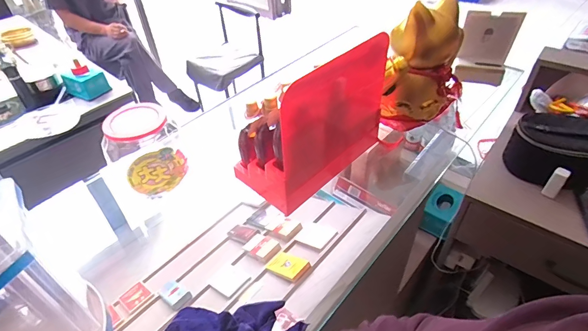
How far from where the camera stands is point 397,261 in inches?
40.75

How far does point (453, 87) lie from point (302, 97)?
45.3cm

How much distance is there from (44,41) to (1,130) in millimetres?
918

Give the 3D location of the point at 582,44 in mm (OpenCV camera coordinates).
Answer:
(1743, -728, 2157)

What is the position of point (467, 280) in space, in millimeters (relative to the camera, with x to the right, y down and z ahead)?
(613, 405, 1260)

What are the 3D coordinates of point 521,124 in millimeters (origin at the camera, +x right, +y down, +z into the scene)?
(568, -101, 892)

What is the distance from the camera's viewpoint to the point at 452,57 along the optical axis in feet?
2.48

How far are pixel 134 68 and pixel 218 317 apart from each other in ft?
7.20

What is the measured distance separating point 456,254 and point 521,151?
37.8cm

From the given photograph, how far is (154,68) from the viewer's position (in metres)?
2.32

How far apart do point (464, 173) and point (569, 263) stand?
62.2 cm

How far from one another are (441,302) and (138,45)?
7.074 feet

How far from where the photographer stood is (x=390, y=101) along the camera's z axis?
0.77 metres

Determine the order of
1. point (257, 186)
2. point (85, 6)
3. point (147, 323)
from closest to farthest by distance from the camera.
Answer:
point (257, 186), point (147, 323), point (85, 6)

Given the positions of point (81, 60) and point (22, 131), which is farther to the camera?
point (81, 60)

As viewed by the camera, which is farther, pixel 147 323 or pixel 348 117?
pixel 147 323

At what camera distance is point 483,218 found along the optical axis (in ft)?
2.91

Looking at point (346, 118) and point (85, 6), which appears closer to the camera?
point (346, 118)

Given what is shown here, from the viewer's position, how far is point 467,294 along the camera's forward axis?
4.176ft

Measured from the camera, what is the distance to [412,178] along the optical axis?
1.06m

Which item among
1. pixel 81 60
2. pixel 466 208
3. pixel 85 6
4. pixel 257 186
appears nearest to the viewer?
pixel 257 186

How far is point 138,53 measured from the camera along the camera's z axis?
223.9 centimetres

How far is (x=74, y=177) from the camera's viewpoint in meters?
1.42
